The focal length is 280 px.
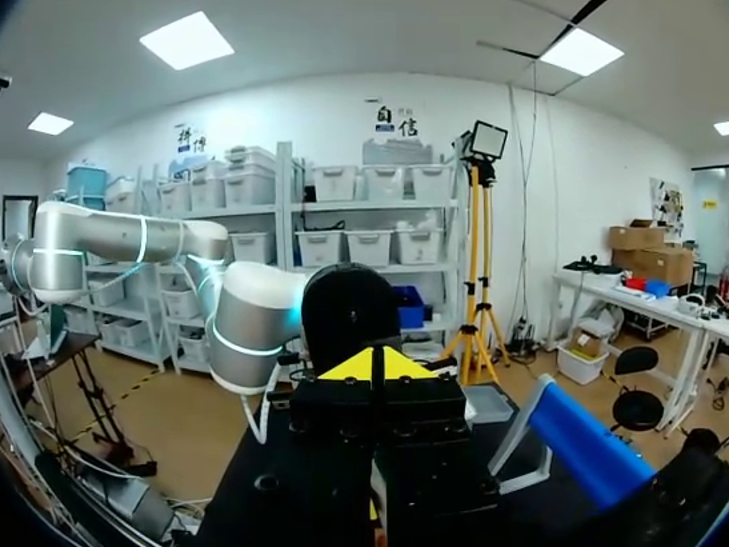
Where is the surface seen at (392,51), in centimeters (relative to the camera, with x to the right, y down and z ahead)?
(20.0, -176.1, 172.4)

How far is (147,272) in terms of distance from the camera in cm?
222.4

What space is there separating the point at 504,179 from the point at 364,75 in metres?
1.594

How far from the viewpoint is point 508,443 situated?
330 mm

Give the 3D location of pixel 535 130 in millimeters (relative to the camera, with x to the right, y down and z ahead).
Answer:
(1681, -1389, 2135)

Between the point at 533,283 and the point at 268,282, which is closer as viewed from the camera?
the point at 268,282

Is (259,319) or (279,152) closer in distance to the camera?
(259,319)

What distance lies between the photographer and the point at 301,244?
1.749 meters

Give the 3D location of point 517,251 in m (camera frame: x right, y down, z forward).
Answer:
(1.408, -0.182, 2.313)

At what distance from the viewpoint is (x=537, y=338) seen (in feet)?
8.193

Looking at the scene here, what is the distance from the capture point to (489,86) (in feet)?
6.764

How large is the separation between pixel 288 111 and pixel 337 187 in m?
1.099

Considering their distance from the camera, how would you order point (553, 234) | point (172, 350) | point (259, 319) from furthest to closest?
1. point (553, 234)
2. point (172, 350)
3. point (259, 319)

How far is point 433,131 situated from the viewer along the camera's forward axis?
2.156 m

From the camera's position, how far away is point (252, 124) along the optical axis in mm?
2163

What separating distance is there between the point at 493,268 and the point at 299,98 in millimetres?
2346

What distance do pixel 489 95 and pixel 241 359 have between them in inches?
111.82

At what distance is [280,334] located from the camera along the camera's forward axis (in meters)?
0.328

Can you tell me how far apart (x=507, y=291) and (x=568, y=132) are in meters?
1.867

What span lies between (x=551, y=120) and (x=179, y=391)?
4.276 metres

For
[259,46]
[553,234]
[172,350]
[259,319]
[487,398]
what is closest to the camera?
[259,319]

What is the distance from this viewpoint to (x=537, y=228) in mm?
2298
